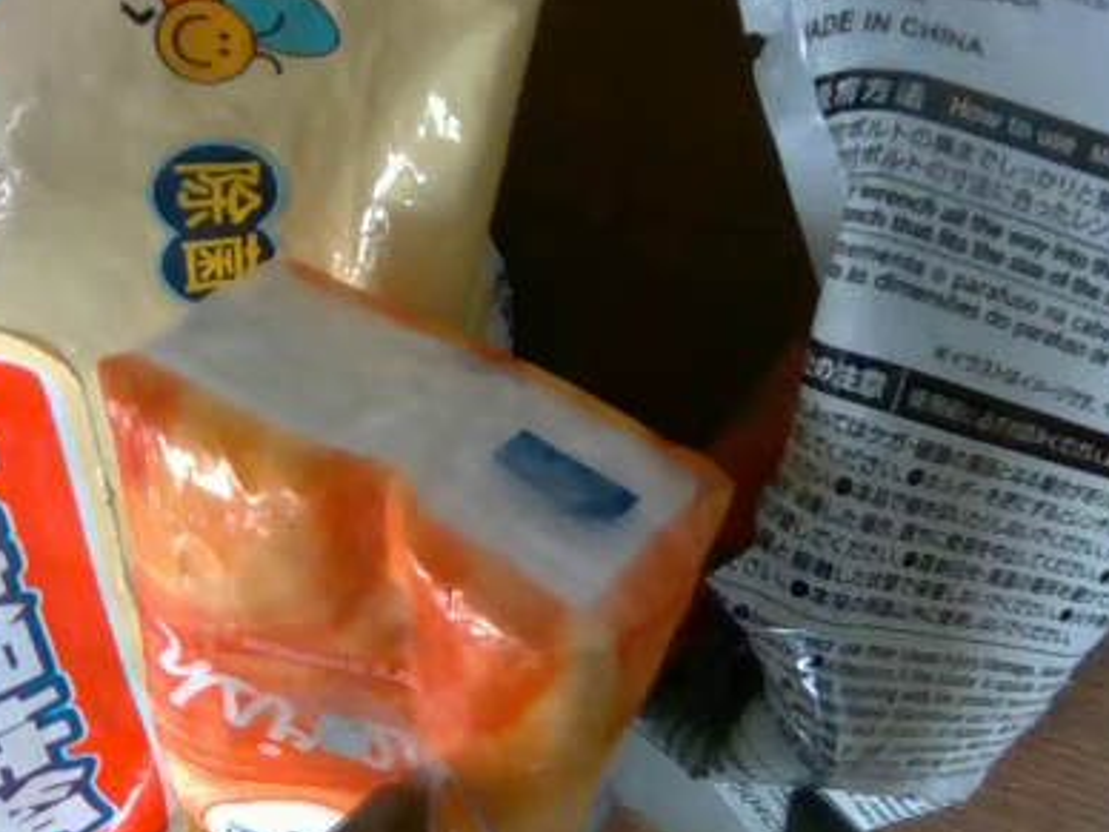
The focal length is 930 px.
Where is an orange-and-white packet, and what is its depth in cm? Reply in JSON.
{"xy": [418, 530], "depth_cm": 7.1}
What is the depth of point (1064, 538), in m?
0.08
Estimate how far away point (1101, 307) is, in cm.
7.3
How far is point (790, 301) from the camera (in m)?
0.11
